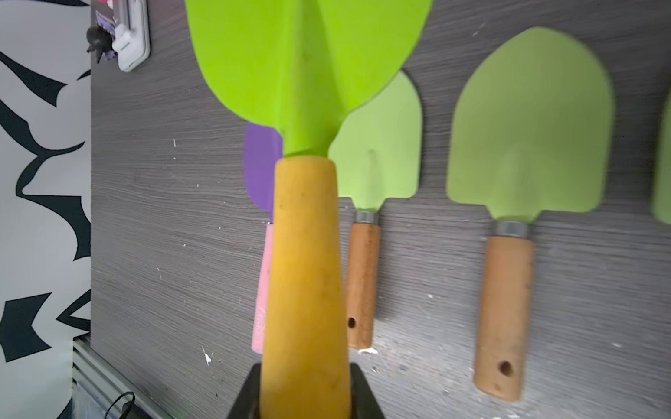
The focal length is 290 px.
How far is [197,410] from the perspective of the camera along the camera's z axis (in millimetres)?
344

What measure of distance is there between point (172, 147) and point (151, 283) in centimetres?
18.2

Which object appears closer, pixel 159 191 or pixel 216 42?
pixel 216 42

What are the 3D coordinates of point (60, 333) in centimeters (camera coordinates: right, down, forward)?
(-52.5, 22.1, 50.4)

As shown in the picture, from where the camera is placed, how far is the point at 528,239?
0.586 feet

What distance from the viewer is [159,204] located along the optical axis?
37.2 cm

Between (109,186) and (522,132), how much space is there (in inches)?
21.39

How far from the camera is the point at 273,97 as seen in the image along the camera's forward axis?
3.39 inches

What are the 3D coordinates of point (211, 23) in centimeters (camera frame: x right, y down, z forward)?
(-3.7, -5.2, 8.4)

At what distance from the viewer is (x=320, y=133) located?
8.2 centimetres

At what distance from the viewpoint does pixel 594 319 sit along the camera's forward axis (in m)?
0.171

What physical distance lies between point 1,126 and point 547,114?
69.8 cm

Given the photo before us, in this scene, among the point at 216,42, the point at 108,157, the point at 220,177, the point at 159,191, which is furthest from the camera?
the point at 108,157

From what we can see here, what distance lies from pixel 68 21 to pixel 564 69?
710 millimetres

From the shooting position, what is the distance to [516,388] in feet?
0.525

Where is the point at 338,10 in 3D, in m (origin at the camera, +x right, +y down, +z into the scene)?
(0.000, -0.050, 0.079)

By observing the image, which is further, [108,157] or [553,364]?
[108,157]

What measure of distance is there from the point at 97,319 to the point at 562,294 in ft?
2.100

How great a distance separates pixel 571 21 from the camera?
0.564 feet

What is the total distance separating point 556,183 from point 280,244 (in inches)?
6.70

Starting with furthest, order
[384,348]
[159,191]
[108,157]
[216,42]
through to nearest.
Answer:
1. [108,157]
2. [159,191]
3. [384,348]
4. [216,42]

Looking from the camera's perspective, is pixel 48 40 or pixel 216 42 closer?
pixel 216 42

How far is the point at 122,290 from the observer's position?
1.416ft
